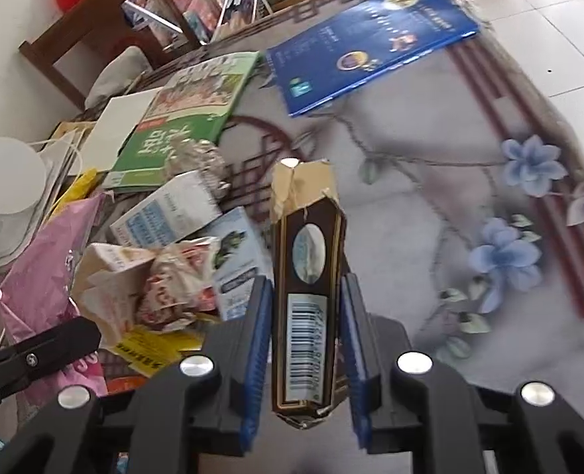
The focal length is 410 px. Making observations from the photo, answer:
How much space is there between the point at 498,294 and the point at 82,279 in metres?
0.285

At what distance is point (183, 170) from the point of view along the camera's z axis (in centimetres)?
39.7

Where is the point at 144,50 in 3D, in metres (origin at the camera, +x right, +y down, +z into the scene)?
(-0.403, -0.491, 0.965)

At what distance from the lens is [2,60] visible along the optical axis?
28.02 inches

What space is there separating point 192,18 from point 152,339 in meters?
1.196

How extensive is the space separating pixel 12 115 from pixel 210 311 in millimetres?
786

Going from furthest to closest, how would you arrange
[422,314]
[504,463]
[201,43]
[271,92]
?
[201,43]
[271,92]
[422,314]
[504,463]

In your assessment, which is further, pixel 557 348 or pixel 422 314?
pixel 422 314

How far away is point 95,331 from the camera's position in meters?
0.177

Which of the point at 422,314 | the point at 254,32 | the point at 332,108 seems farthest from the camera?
the point at 254,32

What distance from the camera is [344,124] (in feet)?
1.369

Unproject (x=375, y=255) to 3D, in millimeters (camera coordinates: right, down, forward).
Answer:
(66, 15, 321)

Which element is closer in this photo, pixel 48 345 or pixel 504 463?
pixel 504 463

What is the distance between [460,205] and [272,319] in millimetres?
242

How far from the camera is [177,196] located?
0.357 m

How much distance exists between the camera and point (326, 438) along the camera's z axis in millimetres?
260

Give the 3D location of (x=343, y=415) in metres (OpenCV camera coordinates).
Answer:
(0.034, 0.125, 0.265)

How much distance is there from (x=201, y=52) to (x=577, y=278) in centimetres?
69.8

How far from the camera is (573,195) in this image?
263mm

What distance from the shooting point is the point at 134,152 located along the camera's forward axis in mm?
555

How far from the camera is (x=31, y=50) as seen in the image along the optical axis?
770 mm

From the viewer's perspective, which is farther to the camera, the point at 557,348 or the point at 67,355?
the point at 557,348

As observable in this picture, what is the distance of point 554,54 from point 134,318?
168.1 centimetres
